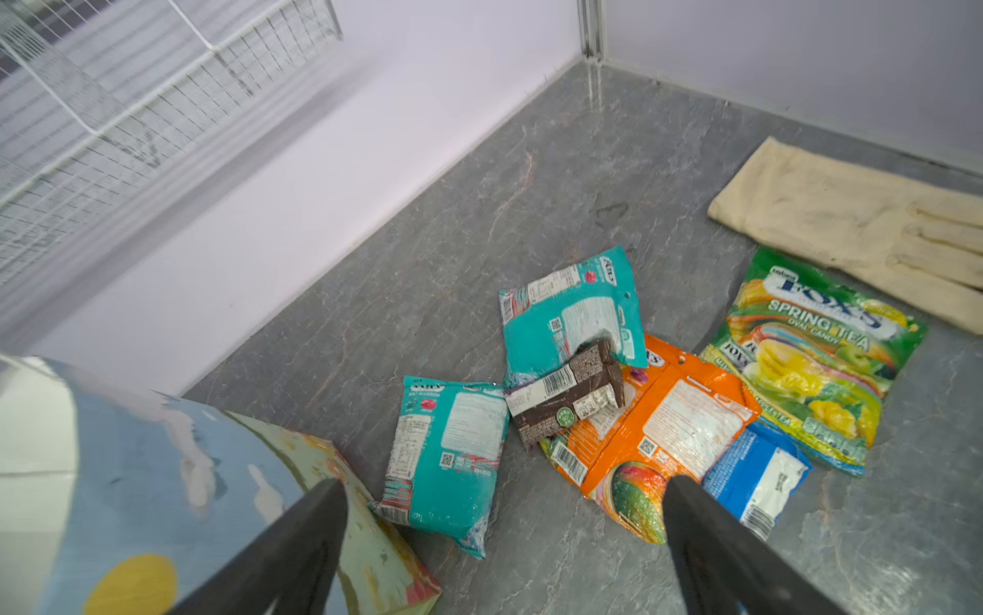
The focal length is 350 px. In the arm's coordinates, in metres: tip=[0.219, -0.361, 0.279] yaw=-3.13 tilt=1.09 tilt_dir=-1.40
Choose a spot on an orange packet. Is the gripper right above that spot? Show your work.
Orange packet: pixel (659, 426)
Going straight down, the gripper lands at: (583, 541)
Offset right in the picture ≈ 0.078 m
Offset up in the picture ≈ 0.073 m
Picture right, in the arm's axes = (cos(yaw), sin(yaw)) = (cos(-3.13), sin(-3.13)) = (-1.000, -0.012)
Picture up, in the arm's axes = (-sin(yaw), cos(yaw)) = (0.012, -1.000)
Move = offset right × picture right + offset up × picture up = 0.078 × (-1.000, -0.012) + 0.073 × (0.012, -1.000) = (-0.077, -0.074) m
Target = tip + move = (0.219, -0.361) + (-0.077, -0.074) = (0.142, -0.435) m
Distance to move = √((-0.077)² + (-0.074)²) = 0.107 m
Lined up (within 0.02 m)? 0.107 ≥ 0.02, so no
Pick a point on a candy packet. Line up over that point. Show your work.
Candy packet: pixel (819, 351)
Going straight down, the gripper lands at: (583, 541)
Offset right in the picture ≈ 0.213 m
Offset up in the picture ≈ 0.116 m
Picture right, in the arm's axes = (cos(yaw), sin(yaw)) = (cos(-3.13), sin(-3.13)) = (-1.000, -0.012)
Picture up, in the arm's axes = (-sin(yaw), cos(yaw)) = (0.012, -1.000)
Move = offset right × picture right + offset up × picture up = 0.213 × (-1.000, -0.012) + 0.116 × (0.012, -1.000) = (-0.212, -0.119) m
Target = tip + move = (0.219, -0.361) + (-0.212, -0.119) = (0.007, -0.480) m
Distance to move = √((-0.212)² + (-0.119)²) = 0.243 m
Already lined up (within 0.02 m)? 0.243 ≥ 0.02, so no
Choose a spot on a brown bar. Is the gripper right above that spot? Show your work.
Brown bar: pixel (563, 398)
Going straight down, the gripper lands at: (583, 541)
Offset right in the picture ≈ 0.002 m
Offset up in the picture ≈ 0.102 m
Picture right, in the arm's axes = (cos(yaw), sin(yaw)) = (cos(-3.13), sin(-3.13)) = (-1.000, -0.012)
Picture up, in the arm's axes = (-sin(yaw), cos(yaw)) = (0.012, -1.000)
Move = offset right × picture right + offset up × picture up = 0.002 × (-1.000, -0.012) + 0.102 × (0.012, -1.000) = (-0.001, -0.102) m
Target = tip + move = (0.219, -0.361) + (-0.001, -0.102) = (0.218, -0.463) m
Distance to move = √((-0.001)² + (-0.102)²) = 0.102 m
Lined up (within 0.02 m)? 0.102 ≥ 0.02, so no
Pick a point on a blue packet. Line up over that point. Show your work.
Blue packet: pixel (761, 479)
Going straight down, the gripper lands at: (583, 541)
Offset right in the picture ≈ 0.145 m
Offset up in the picture ≈ 0.033 m
Picture right, in the arm's axes = (cos(yaw), sin(yaw)) = (cos(-3.13), sin(-3.13)) = (-1.000, -0.012)
Picture up, in the arm's axes = (-sin(yaw), cos(yaw)) = (0.012, -1.000)
Move = offset right × picture right + offset up × picture up = 0.145 × (-1.000, -0.012) + 0.033 × (0.012, -1.000) = (-0.145, -0.035) m
Target = tip + move = (0.219, -0.361) + (-0.145, -0.035) = (0.074, -0.396) m
Distance to move = √((-0.145)² + (-0.035)²) = 0.149 m
Already lined up (within 0.02 m)? 0.149 ≥ 0.02, so no
